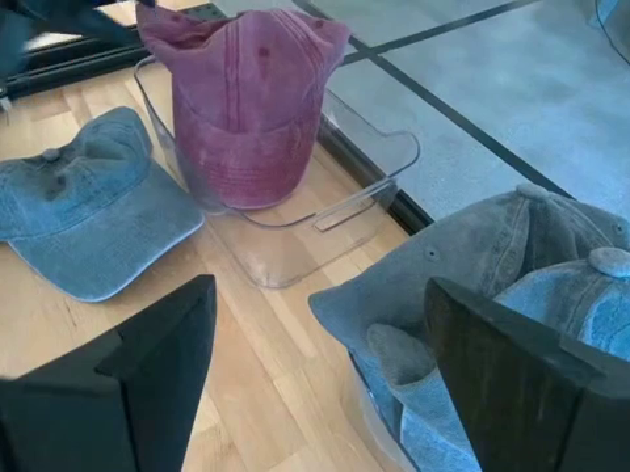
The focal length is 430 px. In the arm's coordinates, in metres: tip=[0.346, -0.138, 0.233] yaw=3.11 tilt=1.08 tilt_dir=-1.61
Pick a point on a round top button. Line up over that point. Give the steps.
Round top button: at (612, 261)
Spot straight below the gripper: below the picture
Gap right in the picture ≈ 0.124 m
Gap up in the picture ≈ 0.048 m
Picture right, in the arm's axes = (cos(yaw), sin(yaw)) = (cos(3.11), sin(3.11)) = (-1.000, 0.032)
Picture up, in the arm's axes = (-sin(yaw), cos(yaw)) = (-0.032, -1.000)
Move = gap right · picture right + gap up · picture up = 0.124 · (-1.000, 0.032) + 0.048 · (-0.032, -1.000) = (-0.126, -0.044) m
New position = tip + move = (0.346, -0.138) + (-0.126, -0.044) = (0.220, -0.182) m
Distance to move = √((-0.126)² + (-0.044)²) = 0.133 m
Lined up to begin with (within 0.02 m)? 0.133 ≥ 0.02, so no
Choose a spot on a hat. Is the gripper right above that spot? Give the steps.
Hat: at (89, 210)
Spot straight below the gripper: below the picture
Gap right in the picture ≈ -0.179 m
Gap up in the picture ≈ 0.209 m
Picture right, in the arm's axes = (cos(yaw), sin(yaw)) = (cos(3.11), sin(3.11)) = (-1.000, 0.032)
Picture up, in the arm's axes = (-sin(yaw), cos(yaw)) = (-0.032, -1.000)
Move = gap right · picture right + gap up · picture up = -0.179 · (-1.000, 0.032) + 0.209 · (-0.032, -1.000) = (0.172, -0.215) m
New position = tip + move = (0.346, -0.138) + (0.172, -0.215) = (0.518, -0.353) m
Distance to move = √(0.172² + (-0.215)²) = 0.275 m
Lined up (within 0.02 m)? 0.275 ≥ 0.02, so no
